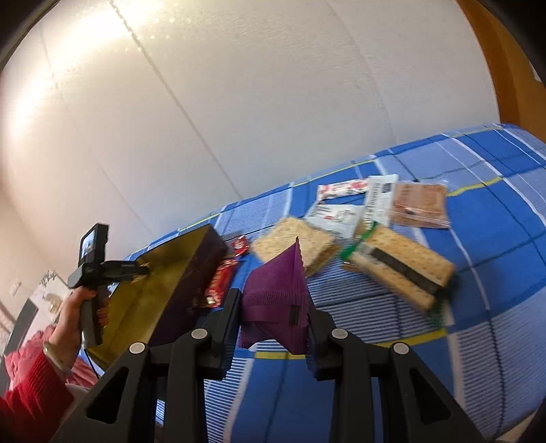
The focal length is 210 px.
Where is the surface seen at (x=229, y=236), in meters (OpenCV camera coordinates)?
(-0.071, 0.001, 0.380)

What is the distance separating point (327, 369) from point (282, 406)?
99 millimetres

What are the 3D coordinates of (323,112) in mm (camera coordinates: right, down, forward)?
(110, -242, 345)

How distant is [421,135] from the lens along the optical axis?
313 millimetres

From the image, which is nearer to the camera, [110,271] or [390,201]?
[390,201]

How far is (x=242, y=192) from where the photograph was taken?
50.5 centimetres

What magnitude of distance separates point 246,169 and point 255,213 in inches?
5.16

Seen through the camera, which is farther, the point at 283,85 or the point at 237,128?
the point at 237,128

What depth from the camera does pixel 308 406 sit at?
111 millimetres

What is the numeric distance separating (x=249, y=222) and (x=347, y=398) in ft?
1.139

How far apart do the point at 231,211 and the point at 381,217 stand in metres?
0.329

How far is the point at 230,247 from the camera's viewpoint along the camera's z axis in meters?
0.344

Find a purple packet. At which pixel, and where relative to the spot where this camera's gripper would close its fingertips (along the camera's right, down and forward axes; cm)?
(276, 293), offset (0.4, -0.8, -2.8)

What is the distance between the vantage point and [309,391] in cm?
12.0

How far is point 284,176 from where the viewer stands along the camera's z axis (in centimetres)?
45.3

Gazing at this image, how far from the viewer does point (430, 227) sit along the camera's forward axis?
0.161m

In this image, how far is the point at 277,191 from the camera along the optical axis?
1.381 feet
